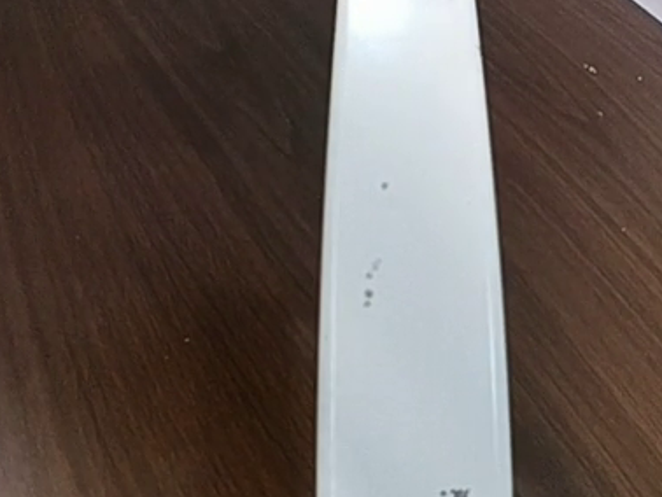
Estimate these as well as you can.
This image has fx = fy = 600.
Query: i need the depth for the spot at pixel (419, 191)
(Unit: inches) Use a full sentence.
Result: From the lens, the spot at pixel (419, 191) is about 3.8 in away.
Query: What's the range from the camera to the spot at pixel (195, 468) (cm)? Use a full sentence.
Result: The camera is separated from the spot at pixel (195, 468) by 20.5 cm.
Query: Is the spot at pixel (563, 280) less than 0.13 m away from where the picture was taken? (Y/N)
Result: N
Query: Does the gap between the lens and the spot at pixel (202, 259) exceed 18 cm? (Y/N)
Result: Y
